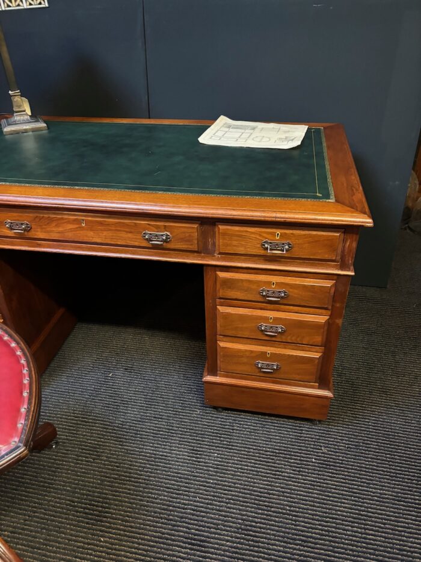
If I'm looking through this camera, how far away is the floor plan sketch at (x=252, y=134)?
233 centimeters, roughly.
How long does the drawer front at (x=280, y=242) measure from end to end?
About 38 centimeters, I think.
